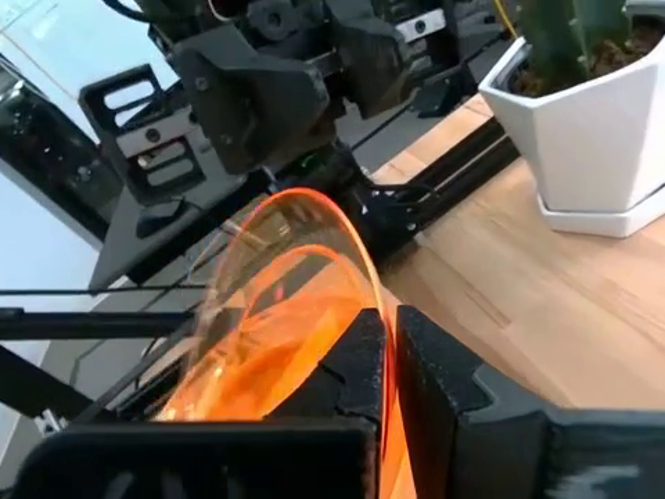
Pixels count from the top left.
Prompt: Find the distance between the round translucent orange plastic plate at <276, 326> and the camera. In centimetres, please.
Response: roughly 19.3 cm

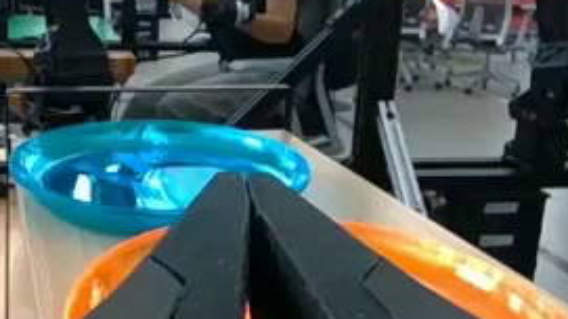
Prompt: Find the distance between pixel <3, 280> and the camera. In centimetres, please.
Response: roughly 56.1 cm

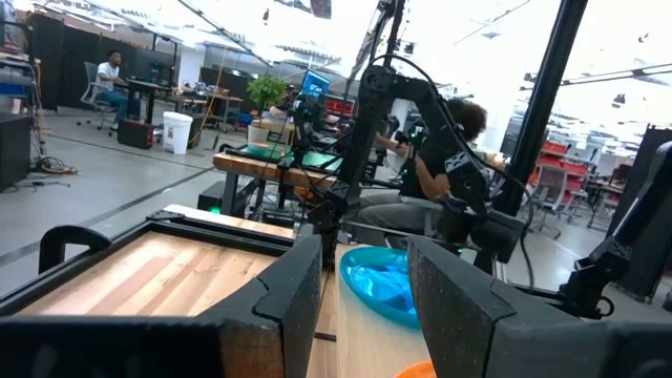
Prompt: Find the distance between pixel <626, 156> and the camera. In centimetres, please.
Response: roughly 475.8 cm

